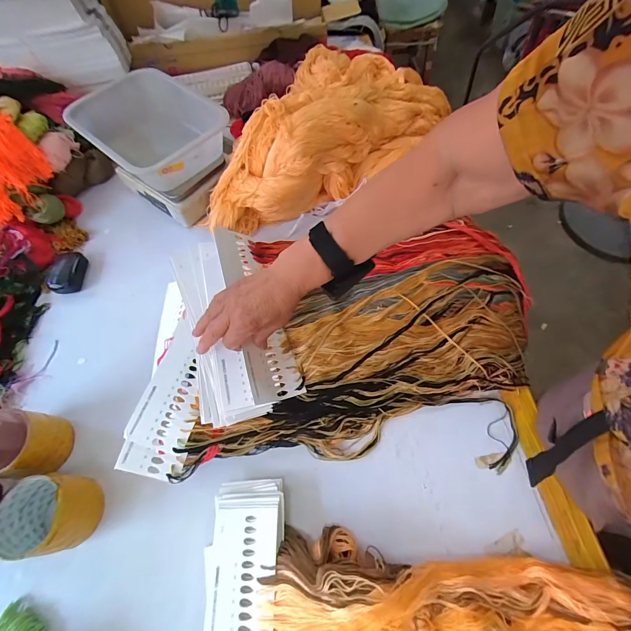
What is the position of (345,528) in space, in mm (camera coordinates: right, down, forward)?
(38, 265, 403)

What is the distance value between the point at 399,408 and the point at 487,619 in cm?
22.7

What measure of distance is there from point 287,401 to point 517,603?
0.328 m

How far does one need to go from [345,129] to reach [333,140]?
0.030 meters

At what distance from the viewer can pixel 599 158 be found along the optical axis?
182mm

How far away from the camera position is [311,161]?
0.535m

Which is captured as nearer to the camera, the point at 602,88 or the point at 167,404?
the point at 602,88

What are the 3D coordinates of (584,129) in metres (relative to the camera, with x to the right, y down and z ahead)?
(0.154, -0.106, 0.185)

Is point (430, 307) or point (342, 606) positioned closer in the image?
point (342, 606)

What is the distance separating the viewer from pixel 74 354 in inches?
21.18

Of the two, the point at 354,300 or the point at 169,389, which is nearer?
the point at 169,389

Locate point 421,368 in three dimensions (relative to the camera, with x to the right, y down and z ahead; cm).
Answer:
(15.0, 7.5, 45.9)

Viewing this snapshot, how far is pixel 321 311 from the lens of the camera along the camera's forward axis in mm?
480

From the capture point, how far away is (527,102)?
0.687 ft

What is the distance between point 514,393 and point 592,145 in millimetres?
375

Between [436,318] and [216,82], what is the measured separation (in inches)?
32.71

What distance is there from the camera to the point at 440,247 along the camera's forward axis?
19.78 inches

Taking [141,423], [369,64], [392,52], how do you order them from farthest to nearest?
1. [392,52]
2. [369,64]
3. [141,423]

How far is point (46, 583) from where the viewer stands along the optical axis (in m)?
0.397

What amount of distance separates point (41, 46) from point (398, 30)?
61.79 inches

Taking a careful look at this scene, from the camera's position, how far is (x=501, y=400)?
0.464 metres

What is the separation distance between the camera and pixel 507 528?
0.399 metres

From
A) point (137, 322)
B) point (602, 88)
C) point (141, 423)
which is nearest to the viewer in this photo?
point (602, 88)
